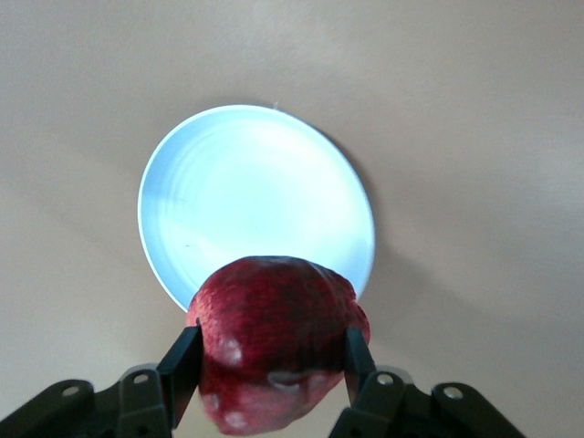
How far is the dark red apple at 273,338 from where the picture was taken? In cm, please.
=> About 13.7cm from the camera.
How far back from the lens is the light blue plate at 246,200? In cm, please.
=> The depth is 29.0cm.
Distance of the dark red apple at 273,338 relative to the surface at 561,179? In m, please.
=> About 0.221m apart.
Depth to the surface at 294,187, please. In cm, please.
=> The depth is 27.5cm.
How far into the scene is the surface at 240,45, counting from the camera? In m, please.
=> I'd estimate 0.261m.
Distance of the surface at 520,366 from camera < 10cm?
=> No
